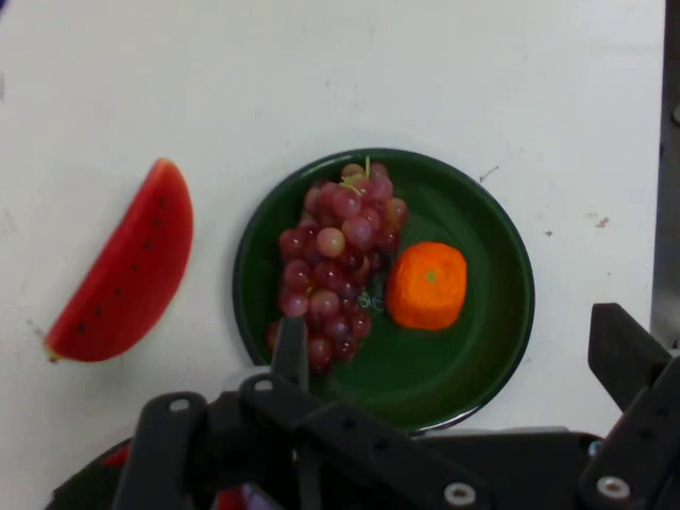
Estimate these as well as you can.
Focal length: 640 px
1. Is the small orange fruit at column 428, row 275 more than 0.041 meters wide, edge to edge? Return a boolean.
True
